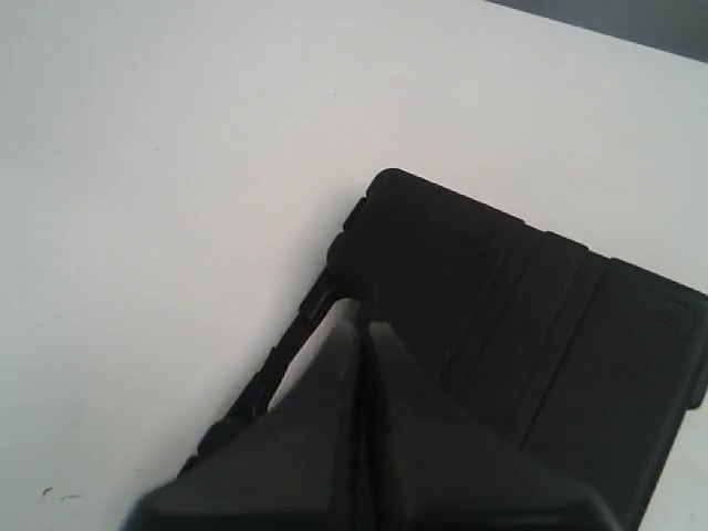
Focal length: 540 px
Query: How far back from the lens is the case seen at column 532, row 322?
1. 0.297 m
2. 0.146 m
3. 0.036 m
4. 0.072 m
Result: 1
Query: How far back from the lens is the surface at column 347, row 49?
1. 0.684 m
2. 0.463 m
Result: 2
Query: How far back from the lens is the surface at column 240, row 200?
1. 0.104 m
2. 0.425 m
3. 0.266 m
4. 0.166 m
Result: 2
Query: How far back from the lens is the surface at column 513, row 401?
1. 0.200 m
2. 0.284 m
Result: 2
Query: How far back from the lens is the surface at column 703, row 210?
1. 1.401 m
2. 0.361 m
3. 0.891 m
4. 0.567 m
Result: 2
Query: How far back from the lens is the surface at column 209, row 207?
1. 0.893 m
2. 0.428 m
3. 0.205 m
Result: 2
